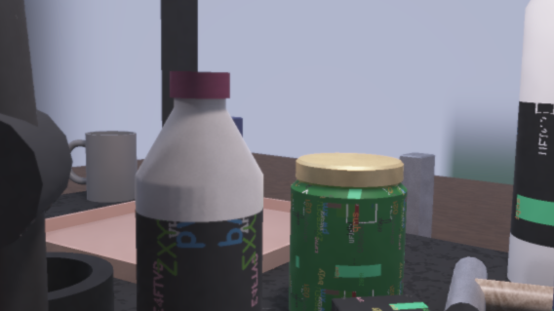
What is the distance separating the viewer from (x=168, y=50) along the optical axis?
282.2 centimetres

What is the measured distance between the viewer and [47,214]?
0.756 metres

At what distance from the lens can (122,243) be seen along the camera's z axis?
0.623 metres

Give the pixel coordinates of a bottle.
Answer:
(199, 253)

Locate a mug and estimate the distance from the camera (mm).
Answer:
(108, 165), 825 mm

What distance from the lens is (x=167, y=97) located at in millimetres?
2855

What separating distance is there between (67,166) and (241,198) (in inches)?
3.32

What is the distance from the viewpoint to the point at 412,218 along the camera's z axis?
194.3 centimetres

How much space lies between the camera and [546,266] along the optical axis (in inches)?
19.09

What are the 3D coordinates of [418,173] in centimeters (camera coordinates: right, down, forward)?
(44.6, 5.5, 191.3)

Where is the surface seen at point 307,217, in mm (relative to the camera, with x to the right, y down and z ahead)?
(20, 41, 407)

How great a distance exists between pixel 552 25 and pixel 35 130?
0.383 metres

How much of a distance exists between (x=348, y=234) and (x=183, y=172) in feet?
0.472

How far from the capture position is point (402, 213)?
0.412 metres

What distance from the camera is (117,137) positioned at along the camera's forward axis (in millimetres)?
824
